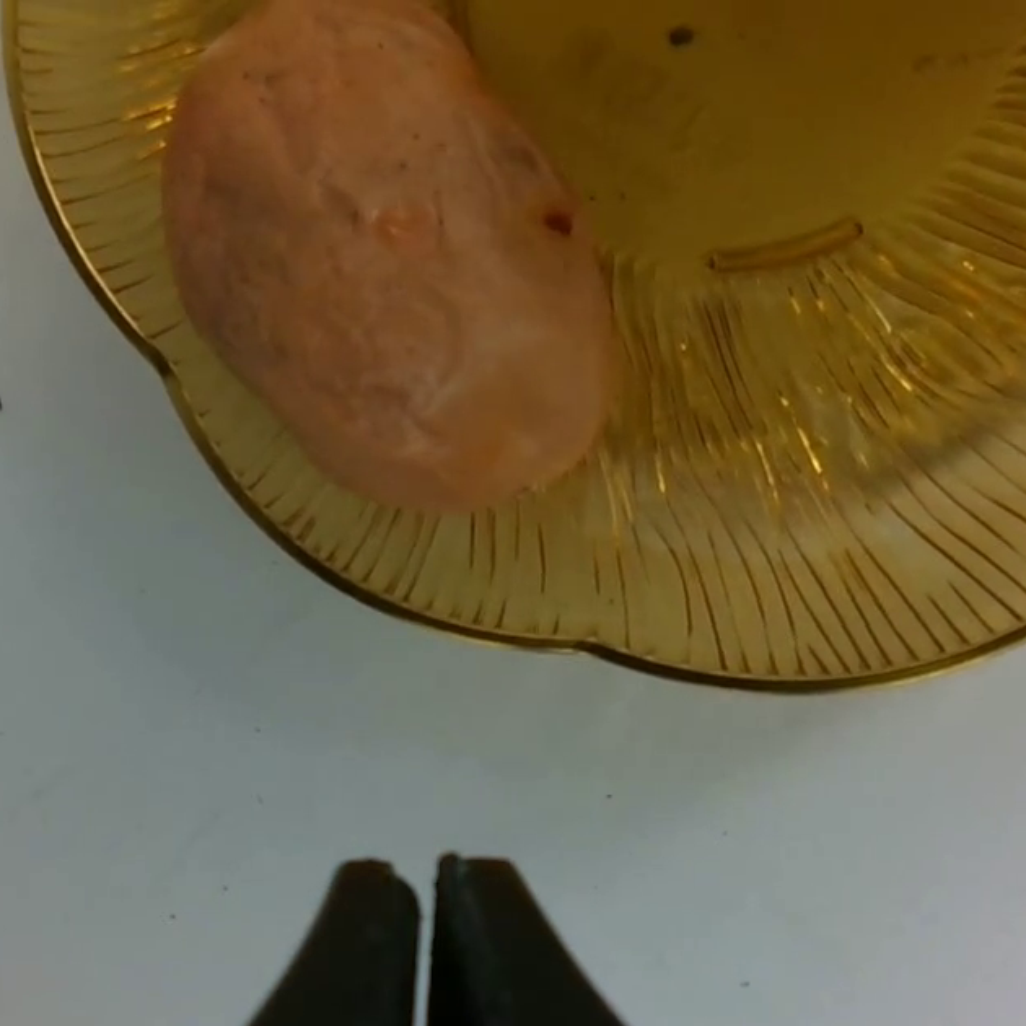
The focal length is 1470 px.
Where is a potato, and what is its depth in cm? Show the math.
Position in the image: (383, 263)
Edge pixels: (230, 368), (537, 148)
Span in pixels = √((537 - 230)² + (368 - 148)²) = 378 px
Real span ≈ 6.0 cm
Distance = focal length · real span / span in pixels = 1470 · 6.0 / 378 = 23.3 cm
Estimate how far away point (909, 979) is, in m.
0.299
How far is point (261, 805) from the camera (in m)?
0.316
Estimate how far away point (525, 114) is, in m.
0.275
